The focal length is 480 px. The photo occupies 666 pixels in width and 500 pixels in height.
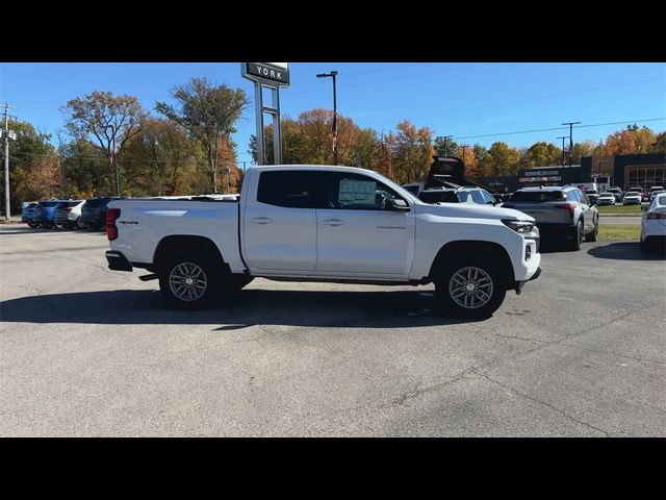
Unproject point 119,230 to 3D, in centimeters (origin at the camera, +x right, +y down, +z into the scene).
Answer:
(-316, -28, 711)

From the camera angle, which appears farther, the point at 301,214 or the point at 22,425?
the point at 301,214

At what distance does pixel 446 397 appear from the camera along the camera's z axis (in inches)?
155

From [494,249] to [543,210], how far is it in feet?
23.1

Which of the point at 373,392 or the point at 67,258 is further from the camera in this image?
the point at 67,258

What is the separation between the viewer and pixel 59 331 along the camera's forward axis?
6.04 m

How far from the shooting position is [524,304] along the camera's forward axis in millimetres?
7090

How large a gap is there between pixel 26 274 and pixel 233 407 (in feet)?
31.3

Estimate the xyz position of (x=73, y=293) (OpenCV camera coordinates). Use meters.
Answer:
(-4.68, 0.78, 8.66)

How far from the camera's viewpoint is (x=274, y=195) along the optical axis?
6.80 metres

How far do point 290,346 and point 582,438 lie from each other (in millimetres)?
2962

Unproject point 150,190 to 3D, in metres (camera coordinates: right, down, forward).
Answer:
(-22.82, -7.48, 60.09)

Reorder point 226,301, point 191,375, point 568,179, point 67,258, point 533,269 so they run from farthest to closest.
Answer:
1. point 568,179
2. point 67,258
3. point 226,301
4. point 533,269
5. point 191,375

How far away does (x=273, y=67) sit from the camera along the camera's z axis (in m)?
19.2

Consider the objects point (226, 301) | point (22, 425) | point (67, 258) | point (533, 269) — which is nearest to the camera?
point (22, 425)

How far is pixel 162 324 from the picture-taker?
6270 millimetres

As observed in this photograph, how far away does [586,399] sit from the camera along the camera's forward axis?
387 cm

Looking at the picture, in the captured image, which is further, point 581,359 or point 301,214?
point 301,214

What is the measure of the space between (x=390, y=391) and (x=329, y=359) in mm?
924

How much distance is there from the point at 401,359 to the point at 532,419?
1.51m

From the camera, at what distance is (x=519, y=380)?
427 centimetres

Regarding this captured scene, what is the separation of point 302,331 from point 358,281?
1255 mm

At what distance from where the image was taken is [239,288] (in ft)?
26.0
